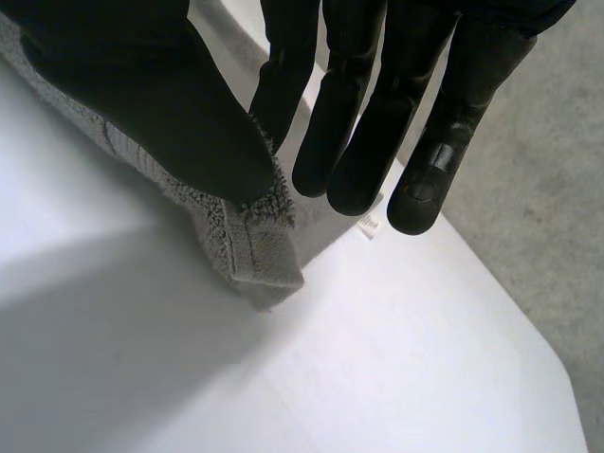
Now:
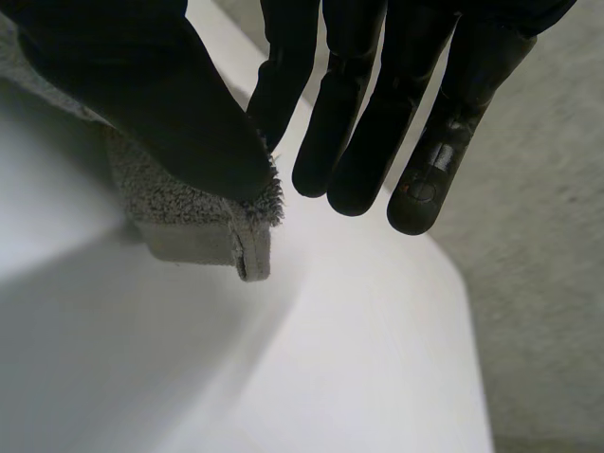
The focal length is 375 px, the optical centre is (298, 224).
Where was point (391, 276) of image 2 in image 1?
[499, 370]
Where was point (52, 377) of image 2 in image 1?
out of view
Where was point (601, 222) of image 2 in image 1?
out of view
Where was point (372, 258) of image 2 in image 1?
[480, 349]
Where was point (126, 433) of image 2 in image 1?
out of view
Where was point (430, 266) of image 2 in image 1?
[533, 356]
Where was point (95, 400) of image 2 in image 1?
out of view
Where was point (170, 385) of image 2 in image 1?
out of view
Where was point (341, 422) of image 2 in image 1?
out of view
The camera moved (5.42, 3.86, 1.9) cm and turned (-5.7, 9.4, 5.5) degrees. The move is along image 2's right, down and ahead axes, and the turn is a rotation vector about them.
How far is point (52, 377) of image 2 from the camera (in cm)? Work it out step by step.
Match in image 1: out of view, so can't triangulate
Depth ≈ 13.8 cm
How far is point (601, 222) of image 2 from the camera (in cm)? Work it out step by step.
Match in image 1: out of view, so can't triangulate
Depth ≈ 58.0 cm
